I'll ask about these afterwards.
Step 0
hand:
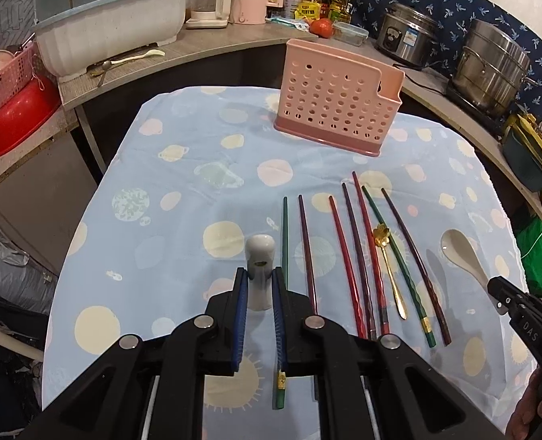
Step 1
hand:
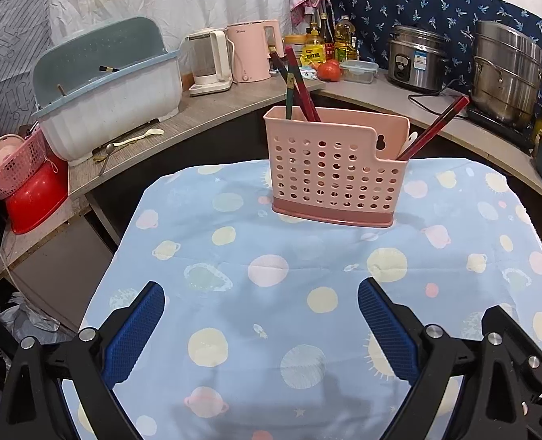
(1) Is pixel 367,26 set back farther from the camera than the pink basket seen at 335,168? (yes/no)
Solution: Yes.
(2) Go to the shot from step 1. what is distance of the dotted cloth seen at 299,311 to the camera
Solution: Around 26.2 cm.
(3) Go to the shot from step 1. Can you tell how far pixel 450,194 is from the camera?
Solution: Around 35.0 cm.
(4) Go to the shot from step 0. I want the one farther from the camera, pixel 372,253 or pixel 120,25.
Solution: Pixel 120,25.
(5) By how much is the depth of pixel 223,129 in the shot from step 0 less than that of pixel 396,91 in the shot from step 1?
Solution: 37.9 cm.
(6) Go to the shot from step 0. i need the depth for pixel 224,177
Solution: Around 31.5 cm.
